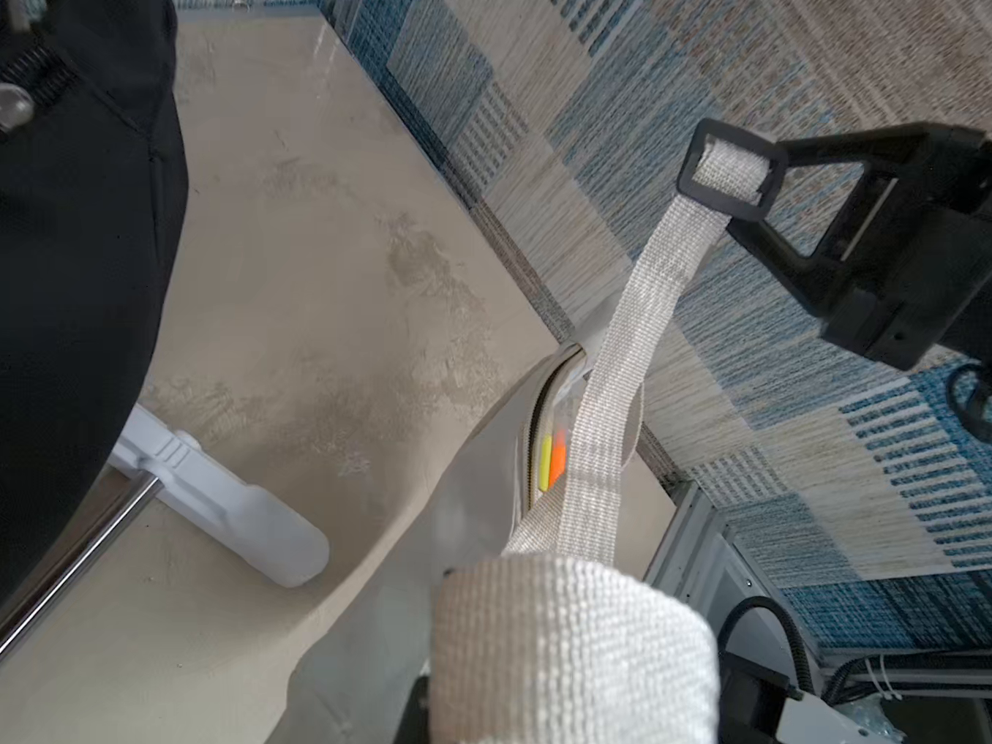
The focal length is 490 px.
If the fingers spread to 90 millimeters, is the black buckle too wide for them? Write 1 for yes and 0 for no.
0
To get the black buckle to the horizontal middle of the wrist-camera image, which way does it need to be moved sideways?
left
